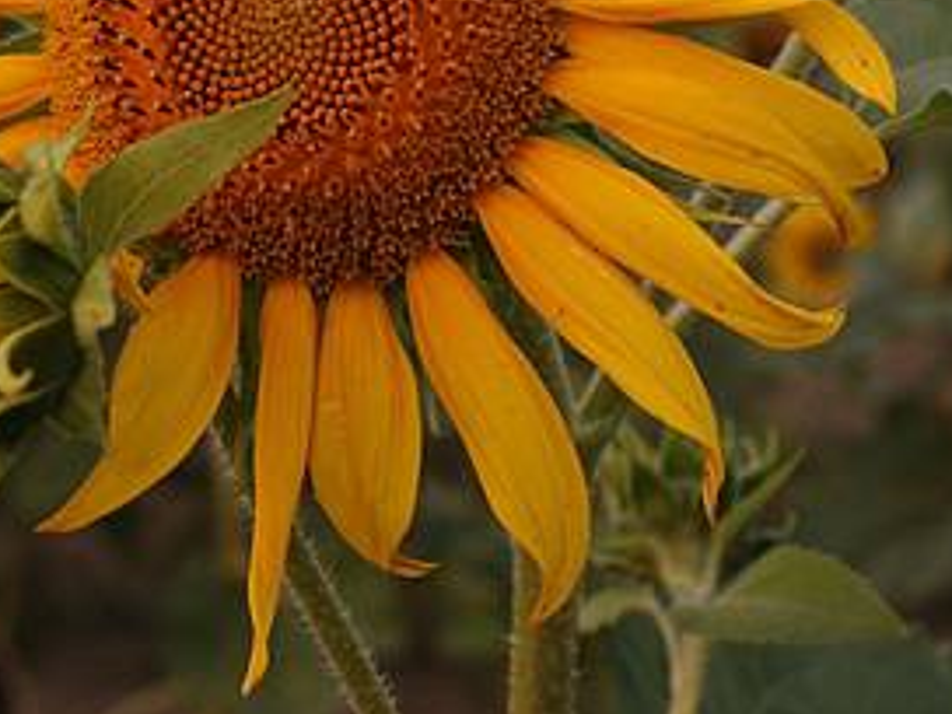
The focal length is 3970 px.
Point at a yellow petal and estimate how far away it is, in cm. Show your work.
Pixel: (278, 453)
Edge pixels: (253, 687), (292, 278)
Apparent span = sqrt((292 - 253)**2 + (687 - 278)**2) = 411 px
Actual span ~ 6.4 cm
Distance from the camera = focal length * actual span / apparent span = 3970 * 6.4 / 411 = 61.8 cm
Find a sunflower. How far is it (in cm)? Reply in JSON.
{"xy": [376, 12], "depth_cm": 64.0}
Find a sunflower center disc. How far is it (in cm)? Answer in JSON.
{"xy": [316, 12], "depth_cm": 64.0}
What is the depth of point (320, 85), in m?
0.63
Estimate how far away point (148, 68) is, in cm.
63.7
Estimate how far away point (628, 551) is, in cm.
71.8
